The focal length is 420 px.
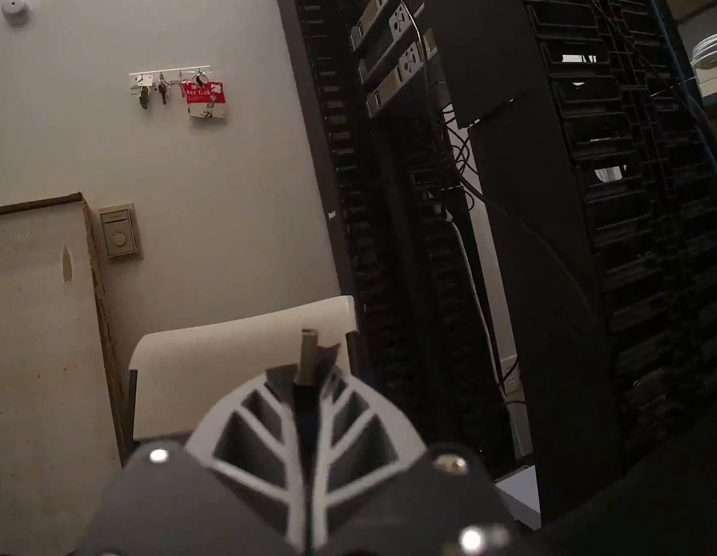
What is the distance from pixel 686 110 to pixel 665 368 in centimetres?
31.8

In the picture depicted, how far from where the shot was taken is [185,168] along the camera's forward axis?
3.313 ft

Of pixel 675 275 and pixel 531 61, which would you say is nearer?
pixel 531 61

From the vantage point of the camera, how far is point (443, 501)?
68mm

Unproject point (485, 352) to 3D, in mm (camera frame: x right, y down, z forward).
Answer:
(354, 205, 1174)

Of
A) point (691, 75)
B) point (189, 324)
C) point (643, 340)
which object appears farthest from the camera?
point (189, 324)

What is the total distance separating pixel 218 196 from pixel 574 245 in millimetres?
864

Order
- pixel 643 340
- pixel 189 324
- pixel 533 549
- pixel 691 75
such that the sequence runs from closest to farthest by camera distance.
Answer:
pixel 533 549 → pixel 643 340 → pixel 691 75 → pixel 189 324

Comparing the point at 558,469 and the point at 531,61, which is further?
the point at 558,469

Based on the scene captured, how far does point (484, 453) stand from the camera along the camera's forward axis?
1.16 m

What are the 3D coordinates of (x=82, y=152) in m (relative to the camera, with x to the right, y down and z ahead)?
(-0.680, -0.313, 0.912)

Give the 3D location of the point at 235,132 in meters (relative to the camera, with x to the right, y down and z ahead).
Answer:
(-0.322, -0.391, 1.061)

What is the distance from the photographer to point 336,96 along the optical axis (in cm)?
101.7

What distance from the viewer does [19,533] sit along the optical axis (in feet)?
2.21

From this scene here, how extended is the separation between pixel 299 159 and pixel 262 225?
214 millimetres

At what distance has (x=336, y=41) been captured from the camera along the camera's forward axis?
1.01 metres

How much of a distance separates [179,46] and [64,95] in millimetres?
328

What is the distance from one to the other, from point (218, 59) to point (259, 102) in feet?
0.54

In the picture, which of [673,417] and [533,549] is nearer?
[533,549]

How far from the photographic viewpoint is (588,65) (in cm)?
43.1

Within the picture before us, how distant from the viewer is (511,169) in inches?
18.70

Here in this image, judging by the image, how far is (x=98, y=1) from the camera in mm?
925

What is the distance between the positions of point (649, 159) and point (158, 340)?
2.875 ft
